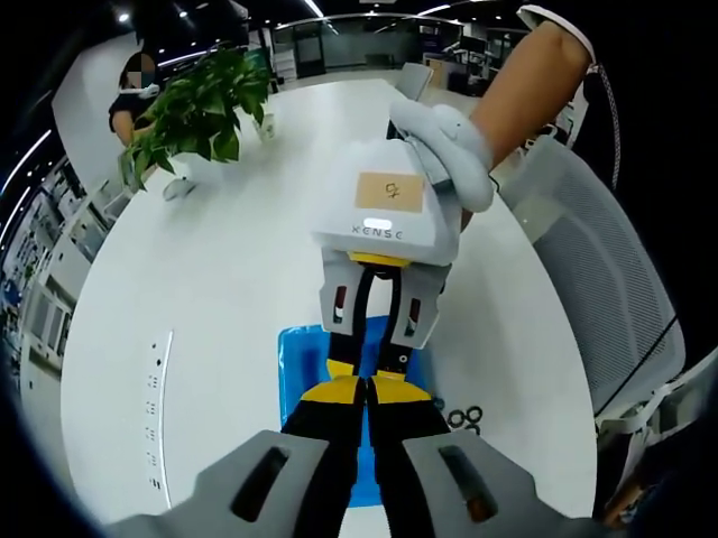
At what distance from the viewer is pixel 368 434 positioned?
0.620 feet

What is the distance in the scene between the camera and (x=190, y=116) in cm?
28.6

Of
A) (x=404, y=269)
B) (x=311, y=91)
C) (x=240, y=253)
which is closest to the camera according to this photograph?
(x=404, y=269)

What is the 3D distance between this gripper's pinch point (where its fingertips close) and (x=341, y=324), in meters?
0.054

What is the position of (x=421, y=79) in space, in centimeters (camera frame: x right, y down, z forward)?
(25.0, -82.9, 75.6)

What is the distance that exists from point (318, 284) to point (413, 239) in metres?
0.226

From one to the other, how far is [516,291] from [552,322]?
0.232ft

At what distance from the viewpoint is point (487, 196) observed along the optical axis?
8.6 cm

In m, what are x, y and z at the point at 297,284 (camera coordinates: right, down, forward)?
(-0.085, 0.018, 0.298)

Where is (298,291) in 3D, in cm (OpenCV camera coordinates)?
(-8.2, 2.7, 29.1)

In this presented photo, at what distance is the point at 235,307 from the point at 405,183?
0.284 m

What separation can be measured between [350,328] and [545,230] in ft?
1.381

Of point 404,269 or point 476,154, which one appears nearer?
point 476,154

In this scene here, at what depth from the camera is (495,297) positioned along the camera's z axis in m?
0.269

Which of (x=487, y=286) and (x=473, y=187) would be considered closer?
(x=473, y=187)

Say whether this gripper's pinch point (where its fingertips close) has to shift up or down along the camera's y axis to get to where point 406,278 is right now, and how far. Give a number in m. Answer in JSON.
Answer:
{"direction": "up", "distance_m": 0.053}

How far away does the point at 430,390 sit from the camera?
21.3 cm

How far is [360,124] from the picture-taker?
0.614 metres

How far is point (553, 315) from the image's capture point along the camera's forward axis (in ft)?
0.798

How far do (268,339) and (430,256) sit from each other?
231 millimetres

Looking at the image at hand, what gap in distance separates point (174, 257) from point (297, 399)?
1.213 ft

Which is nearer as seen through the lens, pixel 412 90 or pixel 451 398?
pixel 451 398

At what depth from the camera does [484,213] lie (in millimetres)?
360

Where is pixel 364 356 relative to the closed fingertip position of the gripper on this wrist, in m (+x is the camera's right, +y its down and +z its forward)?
(-0.003, 0.031, 0.118)

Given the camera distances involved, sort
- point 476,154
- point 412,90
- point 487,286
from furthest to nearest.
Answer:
1. point 412,90
2. point 487,286
3. point 476,154

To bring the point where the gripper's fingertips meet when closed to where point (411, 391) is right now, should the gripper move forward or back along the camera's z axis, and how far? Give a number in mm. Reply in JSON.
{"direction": "back", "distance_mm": 28}

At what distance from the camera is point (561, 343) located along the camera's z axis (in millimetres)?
219
